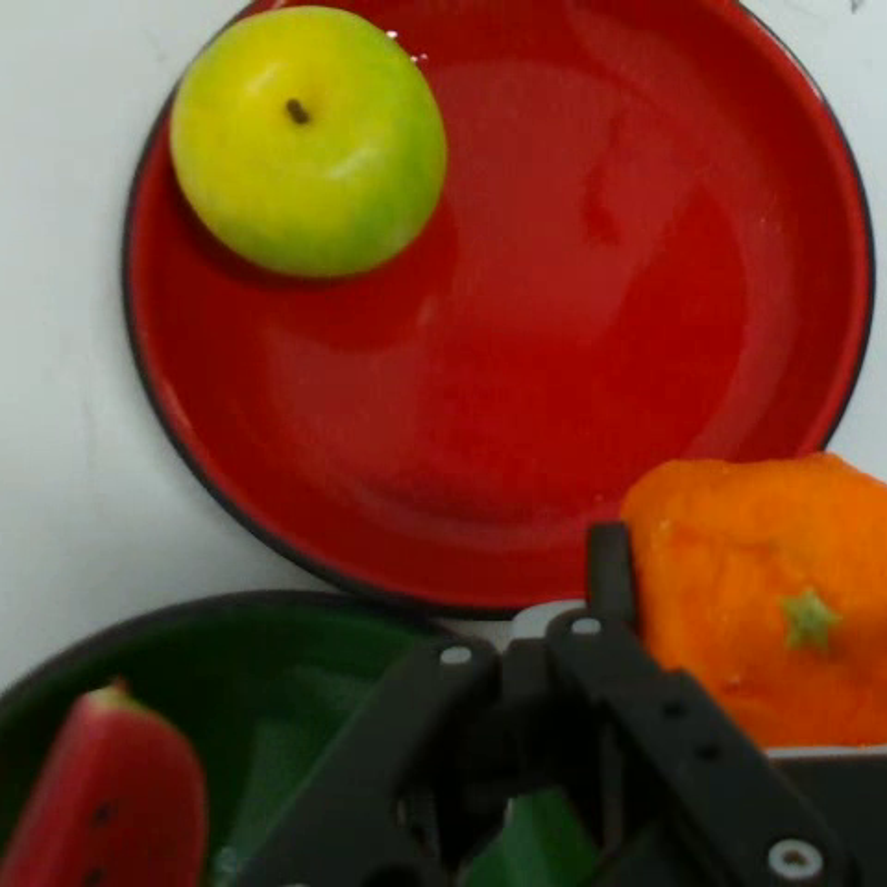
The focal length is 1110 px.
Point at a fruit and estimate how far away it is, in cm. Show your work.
Position in the image: (305, 128)
Edge pixels: (198, 216), (418, 69)
Span in the image = sqrt((418 - 198)^2 + (216 - 69)^2) = 265 px
Real span ≈ 7.5 cm
Depth = focal length * real span / span in the image = 1110 * 7.5 / 265 = 31.4 cm
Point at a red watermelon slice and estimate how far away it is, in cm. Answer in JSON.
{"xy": [113, 814], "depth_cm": 28.0}
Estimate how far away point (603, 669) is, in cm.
12.9
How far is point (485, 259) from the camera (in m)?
0.371
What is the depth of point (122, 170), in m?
0.371
